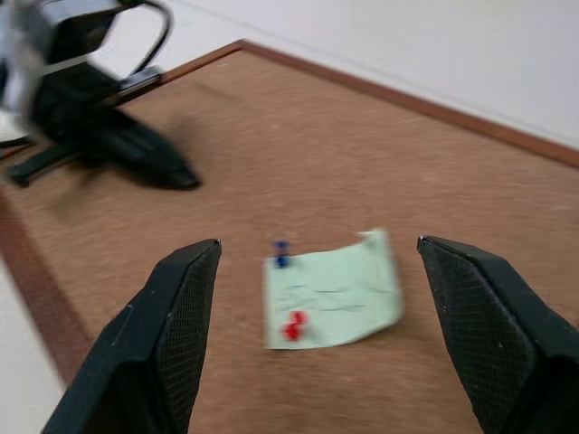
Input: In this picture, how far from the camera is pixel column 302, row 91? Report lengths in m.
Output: 0.307 meters.
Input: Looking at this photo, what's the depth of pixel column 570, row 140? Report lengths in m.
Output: 0.260 meters.
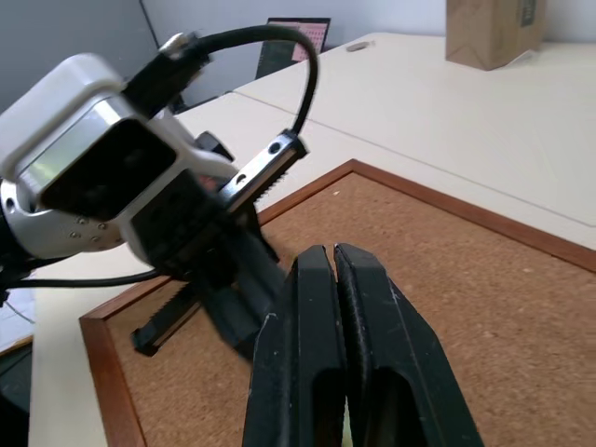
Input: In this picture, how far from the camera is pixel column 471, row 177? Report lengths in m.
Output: 0.348 meters.
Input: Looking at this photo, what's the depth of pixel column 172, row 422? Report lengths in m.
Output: 0.201 meters.
